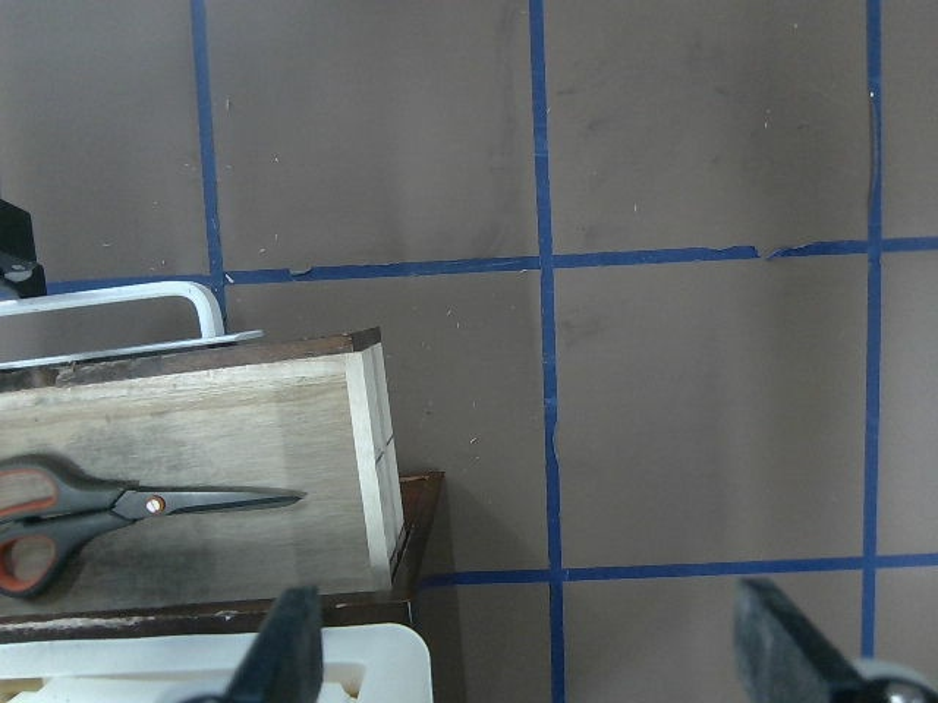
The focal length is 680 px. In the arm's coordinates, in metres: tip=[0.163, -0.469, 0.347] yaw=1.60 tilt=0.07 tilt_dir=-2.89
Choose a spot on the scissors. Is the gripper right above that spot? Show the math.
Scissors: at (56, 508)
Where the gripper would land: (500, 415)
Offset right in the picture ~ -0.246 m
Offset up in the picture ~ -0.028 m
Picture right, in the arm's axes = (cos(yaw), sin(yaw)) = (cos(1.60), sin(1.60)) = (-0.029, 1.000)
Picture up, in the arm's axes = (-sin(yaw), cos(yaw)) = (-1.000, -0.029)
Move = offset right * picture right + offset up * picture up = -0.246 * (-0.029, 1.000) + (-0.028) * (-1.000, -0.029) = (0.035, -0.245) m
New position = tip + move = (0.163, -0.469) + (0.035, -0.245) = (0.198, -0.714) m
Distance to move = sqrt(0.035**2 + (-0.245)**2) = 0.247 m
Lined up (within 0.02 m)? 0.247 >= 0.02, so no
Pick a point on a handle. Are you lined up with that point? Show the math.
Handle: at (37, 548)
Where the gripper would land: (500, 415)
Offset right in the picture ~ -0.261 m
Offset up in the picture ~ -0.050 m
Picture right, in the arm's axes = (cos(yaw), sin(yaw)) = (cos(1.60), sin(1.60)) = (-0.029, 1.000)
Picture up, in the arm's axes = (-sin(yaw), cos(yaw)) = (-1.000, -0.029)
Move = offset right * picture right + offset up * picture up = -0.261 * (-0.029, 1.000) + (-0.050) * (-1.000, -0.029) = (0.058, -0.260) m
New position = tip + move = (0.163, -0.469) + (0.058, -0.260) = (0.221, -0.729) m
Distance to move = sqrt(0.058**2 + (-0.260)**2) = 0.266 m
Lined up (within 0.02 m)? 0.266 >= 0.02, so no
